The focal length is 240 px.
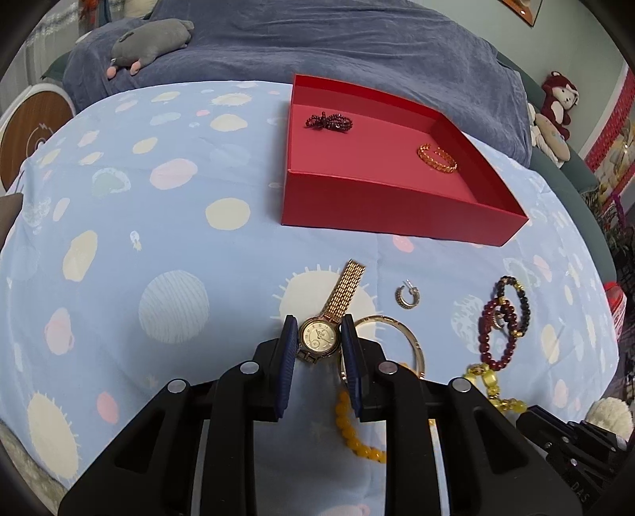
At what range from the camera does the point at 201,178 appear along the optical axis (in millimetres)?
189

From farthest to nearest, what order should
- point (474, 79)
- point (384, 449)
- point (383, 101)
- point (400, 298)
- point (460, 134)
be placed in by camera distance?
point (474, 79) > point (383, 101) > point (460, 134) > point (400, 298) > point (384, 449)

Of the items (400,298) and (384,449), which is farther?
(400,298)

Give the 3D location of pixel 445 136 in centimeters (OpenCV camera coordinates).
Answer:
(19.7, -18.7, 30.6)

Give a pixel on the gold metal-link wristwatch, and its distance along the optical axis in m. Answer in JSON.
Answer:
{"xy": [320, 336], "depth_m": 0.127}

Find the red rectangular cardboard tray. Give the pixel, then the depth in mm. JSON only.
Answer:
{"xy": [397, 222], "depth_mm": 178}

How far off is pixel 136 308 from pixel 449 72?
145.0 cm

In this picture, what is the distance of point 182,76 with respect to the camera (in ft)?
1.91

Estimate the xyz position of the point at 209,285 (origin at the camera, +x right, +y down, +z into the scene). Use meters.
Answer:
(-0.066, 0.017, 0.139)

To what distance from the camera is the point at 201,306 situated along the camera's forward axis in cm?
13.1

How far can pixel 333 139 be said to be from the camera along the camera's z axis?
0.854 ft

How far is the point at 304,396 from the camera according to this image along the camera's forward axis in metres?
0.12

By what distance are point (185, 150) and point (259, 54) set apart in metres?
0.80

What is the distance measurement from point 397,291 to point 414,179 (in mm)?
149

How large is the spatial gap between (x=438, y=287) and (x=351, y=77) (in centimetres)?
82.0

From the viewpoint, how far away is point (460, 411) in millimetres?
53

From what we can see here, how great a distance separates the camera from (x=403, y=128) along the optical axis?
13.03 inches

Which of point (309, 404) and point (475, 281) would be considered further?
point (475, 281)

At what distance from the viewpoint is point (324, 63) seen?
674 mm
